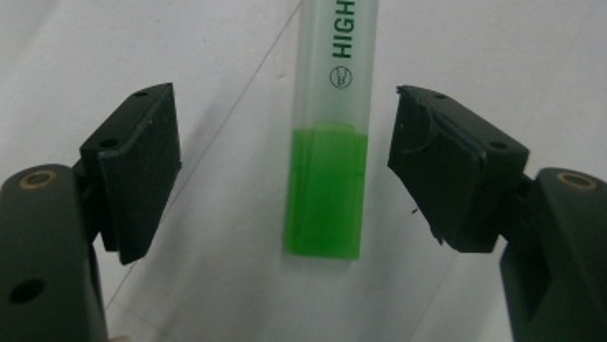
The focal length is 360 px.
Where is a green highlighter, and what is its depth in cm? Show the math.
Location: (330, 111)
Edges: (295, 97), (369, 103)
Apparent span = √((369 - 295)² + (103 - 97)²) = 74 px
Actual span ≈ 2.5 cm
Distance from the camera = focal length · actual span / apparent span = 360 · 2.5 / 74 = 12.2 cm
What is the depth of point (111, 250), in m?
0.082
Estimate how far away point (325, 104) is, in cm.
11.3
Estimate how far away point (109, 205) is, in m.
0.077
